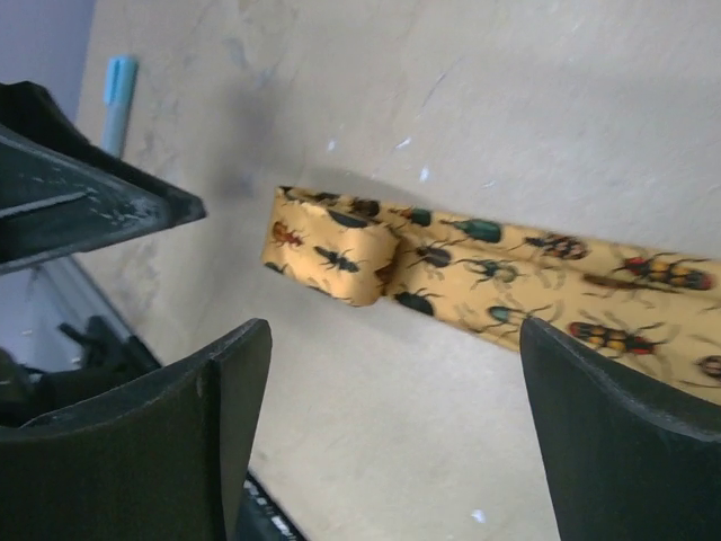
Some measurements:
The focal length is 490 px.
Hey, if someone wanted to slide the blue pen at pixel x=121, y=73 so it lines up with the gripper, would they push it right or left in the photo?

right

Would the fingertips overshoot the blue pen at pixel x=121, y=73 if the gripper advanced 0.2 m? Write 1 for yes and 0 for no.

0

